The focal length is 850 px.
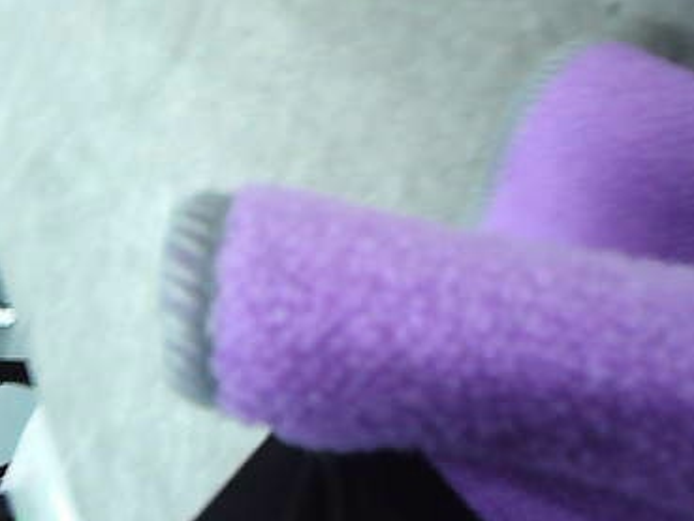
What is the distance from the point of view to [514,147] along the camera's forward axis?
15.9 centimetres

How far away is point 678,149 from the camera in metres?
0.134

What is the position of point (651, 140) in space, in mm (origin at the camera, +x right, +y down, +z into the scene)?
(49, -19, 136)

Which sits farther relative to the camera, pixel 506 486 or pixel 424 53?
pixel 424 53

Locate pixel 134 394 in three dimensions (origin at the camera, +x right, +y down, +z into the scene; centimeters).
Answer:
(-7.9, 5.0, 32.0)

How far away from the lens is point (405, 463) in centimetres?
10.3

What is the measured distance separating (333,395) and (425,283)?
1.4 centimetres

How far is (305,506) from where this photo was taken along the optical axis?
9.3 cm

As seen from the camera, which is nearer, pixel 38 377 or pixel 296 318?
pixel 296 318

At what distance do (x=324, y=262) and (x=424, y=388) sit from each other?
0.051 feet

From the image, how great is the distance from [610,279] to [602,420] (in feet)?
0.047

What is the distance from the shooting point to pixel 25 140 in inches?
18.25

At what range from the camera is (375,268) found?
8.4cm

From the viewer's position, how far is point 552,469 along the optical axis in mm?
89

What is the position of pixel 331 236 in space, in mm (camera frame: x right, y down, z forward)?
(-2, -2, 86)

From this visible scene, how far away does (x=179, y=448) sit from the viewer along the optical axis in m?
0.289

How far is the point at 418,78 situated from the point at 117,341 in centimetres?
18.1

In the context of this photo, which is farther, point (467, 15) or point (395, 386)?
point (467, 15)

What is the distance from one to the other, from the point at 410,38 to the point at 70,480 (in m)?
0.239

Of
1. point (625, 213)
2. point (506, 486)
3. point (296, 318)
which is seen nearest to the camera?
point (296, 318)

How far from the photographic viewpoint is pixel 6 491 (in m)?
0.413

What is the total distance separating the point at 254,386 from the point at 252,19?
0.227 metres

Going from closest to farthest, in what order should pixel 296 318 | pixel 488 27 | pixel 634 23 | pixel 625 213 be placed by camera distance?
pixel 296 318 < pixel 625 213 < pixel 634 23 < pixel 488 27
